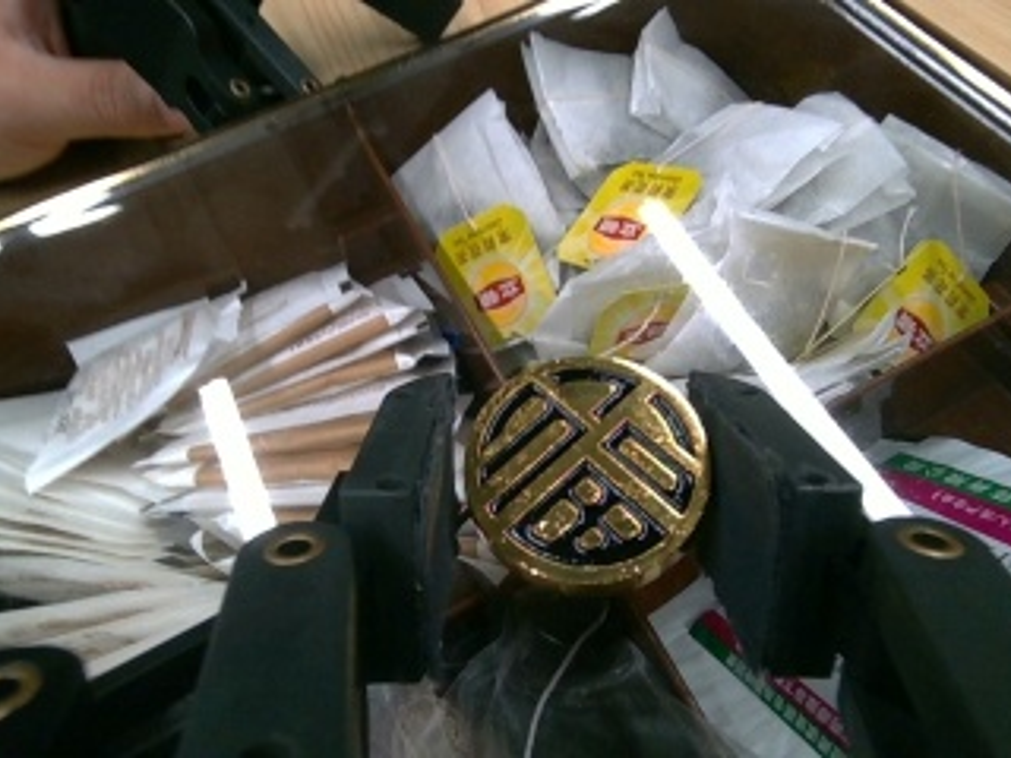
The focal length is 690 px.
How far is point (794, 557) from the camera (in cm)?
7.1
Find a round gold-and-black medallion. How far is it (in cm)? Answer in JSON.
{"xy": [589, 472], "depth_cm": 8.9}
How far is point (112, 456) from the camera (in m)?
0.145
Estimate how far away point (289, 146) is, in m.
0.176
